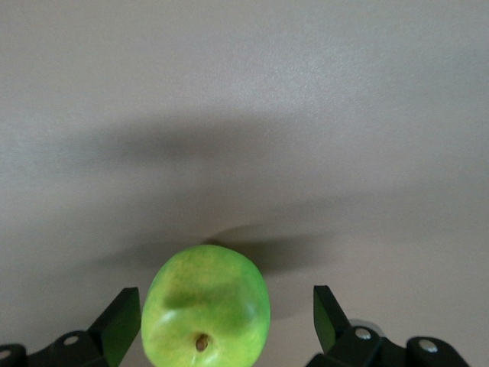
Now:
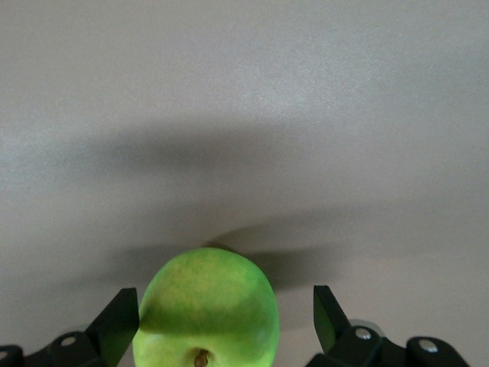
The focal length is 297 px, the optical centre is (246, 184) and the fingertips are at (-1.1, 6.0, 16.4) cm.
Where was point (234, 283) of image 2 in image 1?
[230, 276]
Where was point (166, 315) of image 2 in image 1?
[171, 304]
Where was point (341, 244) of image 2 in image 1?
[336, 231]
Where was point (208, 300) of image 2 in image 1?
[208, 291]
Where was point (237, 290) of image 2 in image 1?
[233, 282]
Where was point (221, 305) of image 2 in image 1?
[220, 296]
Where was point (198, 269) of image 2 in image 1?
[199, 264]
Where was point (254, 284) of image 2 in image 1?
[248, 277]
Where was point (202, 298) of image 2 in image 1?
[202, 289]
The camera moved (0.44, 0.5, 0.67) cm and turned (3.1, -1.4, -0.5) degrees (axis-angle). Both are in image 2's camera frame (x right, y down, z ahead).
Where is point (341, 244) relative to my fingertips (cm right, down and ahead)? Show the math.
Same point in image 1: (336, 231)
Lens distortion: small
Corrected for the turn = (336, 231) rotated by (-3.1, 1.4, 0.5) degrees = (344, 249)
Disparity in y = 249 - 244 = 5 px, too small to triangulate
Depth by eye: about 19.1 cm
Right of the camera = (x - centre x) * depth / focal length = (341 - 246) * 19.1 / 297 = 6.1 cm
Down from the camera = (y - centre y) * depth / focal length = (244 - 184) * 19.1 / 297 = 3.9 cm
From the fingertips = (right, down, depth) - fingertips = (6.1, 3.9, 19.1) - (-1.1, 6.0, 16.4) = (7.2, -2.1, 2.7) cm
Is that point where the fingertips would close? no
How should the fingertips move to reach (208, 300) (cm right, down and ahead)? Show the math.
Same point in image 1: (208, 291)
Lens distortion: small
Corrected for the turn = (208, 291) rotated by (-3.1, 1.4, 0.5) degrees = (214, 309)
Disparity in y = 309 - 300 = 9 px, too small to triangulate
Depth by eye: about 14.6 cm
Right of the camera = (x - centre x) * depth / focal length = (208 - 246) * 14.6 / 297 = -1.9 cm
Down from the camera = (y - centre y) * depth / focal length = (300 - 184) * 14.6 / 297 = 5.7 cm
From the fingertips = (right, down, depth) - fingertips = (-1.9, 5.7, 14.6) - (-1.1, 6.0, 16.4) = (-0.8, -0.3, -1.8) cm
Is that point where the fingertips would close? yes
